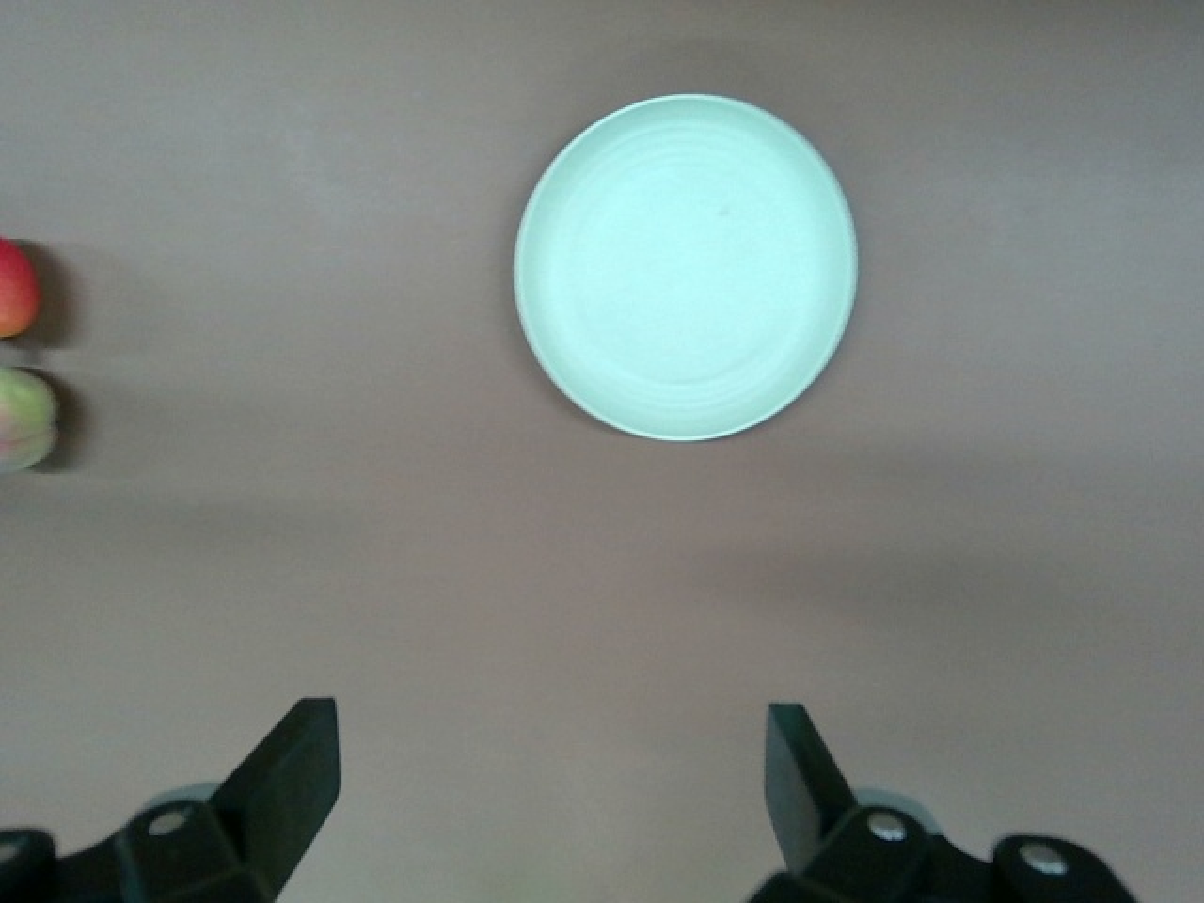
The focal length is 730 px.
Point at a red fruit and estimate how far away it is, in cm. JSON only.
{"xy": [19, 286], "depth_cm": 49.4}
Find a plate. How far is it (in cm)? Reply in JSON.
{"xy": [687, 245], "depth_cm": 49.9}
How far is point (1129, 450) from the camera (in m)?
0.518
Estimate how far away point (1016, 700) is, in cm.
56.0
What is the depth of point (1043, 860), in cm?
9.4
